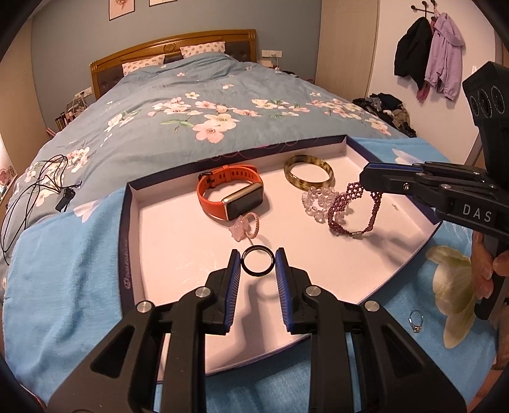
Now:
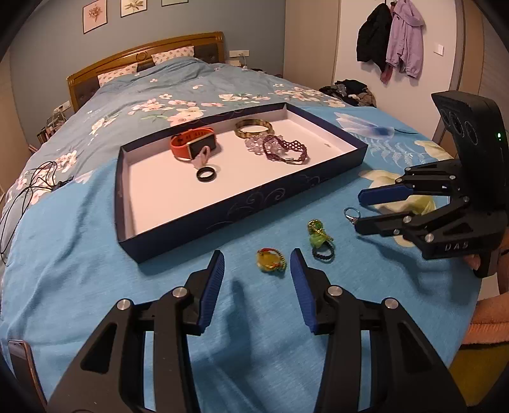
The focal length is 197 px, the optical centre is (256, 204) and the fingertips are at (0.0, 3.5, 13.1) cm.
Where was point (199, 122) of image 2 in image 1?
[238, 156]
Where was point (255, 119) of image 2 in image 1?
[310, 155]
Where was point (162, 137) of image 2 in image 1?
[185, 174]
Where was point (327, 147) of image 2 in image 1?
[395, 211]
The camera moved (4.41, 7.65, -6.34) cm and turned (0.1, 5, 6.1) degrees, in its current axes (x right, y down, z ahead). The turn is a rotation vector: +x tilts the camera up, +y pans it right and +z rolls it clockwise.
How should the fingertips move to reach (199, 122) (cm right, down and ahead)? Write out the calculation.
Same point in image 1: (238, 156)
Lens distortion: too large to triangulate
Depth by eye ≈ 27.5 cm
Right of the camera ≈ -8.9 cm
Down from the camera ≈ -12.7 cm
From the fingertips = (right, down, depth) - fingertips = (-8.9, -12.7, 27.5) - (0.0, 3.5, 13.1) = (-8.9, -16.2, 14.4) cm
If I closed now, would that point be between the fingertips? no
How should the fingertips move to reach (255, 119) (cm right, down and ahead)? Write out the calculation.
Same point in image 1: (310, 155)
Lens distortion: too large to triangulate
Depth by eye ≈ 31.5 cm
Right of the camera ≈ -0.2 cm
Down from the camera ≈ -14.7 cm
From the fingertips = (right, down, depth) - fingertips = (-0.2, -14.7, 31.5) - (0.0, 3.5, 13.1) = (-0.2, -18.2, 18.4) cm
If I closed now, would that point be between the fingertips? no
